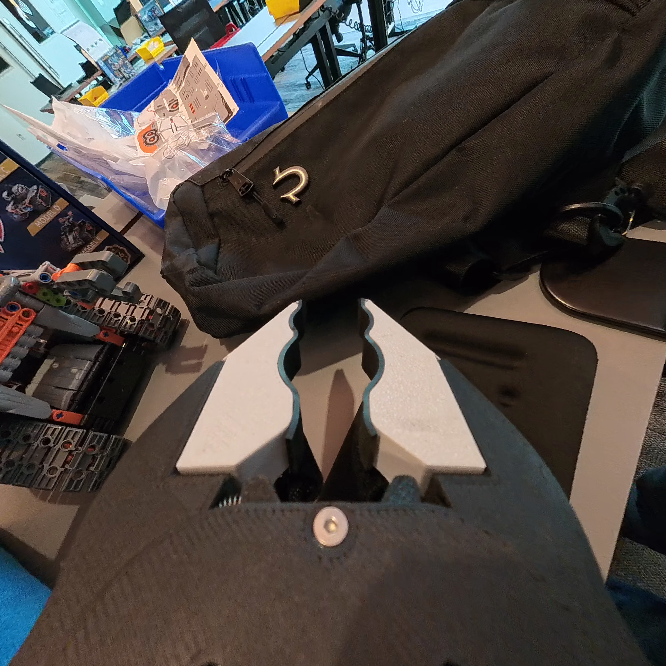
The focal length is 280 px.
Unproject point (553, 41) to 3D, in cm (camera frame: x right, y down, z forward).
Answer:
(11.1, -14.6, 14.0)

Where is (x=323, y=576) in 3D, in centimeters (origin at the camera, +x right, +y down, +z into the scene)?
(-0.2, 3.8, 4.3)

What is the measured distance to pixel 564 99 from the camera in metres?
0.134

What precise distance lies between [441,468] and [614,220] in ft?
0.606

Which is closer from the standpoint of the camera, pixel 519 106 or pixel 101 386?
pixel 519 106

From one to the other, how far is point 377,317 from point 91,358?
0.803 ft

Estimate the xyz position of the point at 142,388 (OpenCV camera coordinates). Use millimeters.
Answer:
(-174, 51, 255)

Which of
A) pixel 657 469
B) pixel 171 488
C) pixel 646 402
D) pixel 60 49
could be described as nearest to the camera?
pixel 171 488

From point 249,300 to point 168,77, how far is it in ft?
1.698

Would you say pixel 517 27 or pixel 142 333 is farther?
pixel 142 333

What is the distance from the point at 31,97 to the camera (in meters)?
4.575

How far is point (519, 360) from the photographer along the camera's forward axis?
140 mm

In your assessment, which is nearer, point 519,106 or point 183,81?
point 519,106

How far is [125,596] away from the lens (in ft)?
0.136

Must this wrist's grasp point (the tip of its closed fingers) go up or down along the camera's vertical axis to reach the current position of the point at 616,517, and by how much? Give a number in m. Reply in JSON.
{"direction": "down", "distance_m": 0.095}

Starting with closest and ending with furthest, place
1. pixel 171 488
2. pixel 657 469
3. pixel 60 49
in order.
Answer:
1. pixel 171 488
2. pixel 657 469
3. pixel 60 49

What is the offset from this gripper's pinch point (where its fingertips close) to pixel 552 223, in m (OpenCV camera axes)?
(0.132, -0.050, 0.016)

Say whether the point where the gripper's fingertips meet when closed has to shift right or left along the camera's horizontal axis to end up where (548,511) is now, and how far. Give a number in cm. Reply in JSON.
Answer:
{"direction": "right", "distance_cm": 4.2}

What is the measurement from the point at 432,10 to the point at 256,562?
161.74 inches

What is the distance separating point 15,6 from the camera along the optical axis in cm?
403.7

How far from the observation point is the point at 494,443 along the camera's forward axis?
0.067 meters

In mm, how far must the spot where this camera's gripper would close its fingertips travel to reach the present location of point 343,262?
26

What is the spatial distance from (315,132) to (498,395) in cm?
22.6

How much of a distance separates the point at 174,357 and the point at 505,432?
10.60 inches

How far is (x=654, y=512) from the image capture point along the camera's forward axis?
1.405 ft

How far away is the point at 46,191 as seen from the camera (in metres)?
0.283

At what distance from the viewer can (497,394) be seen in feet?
0.448
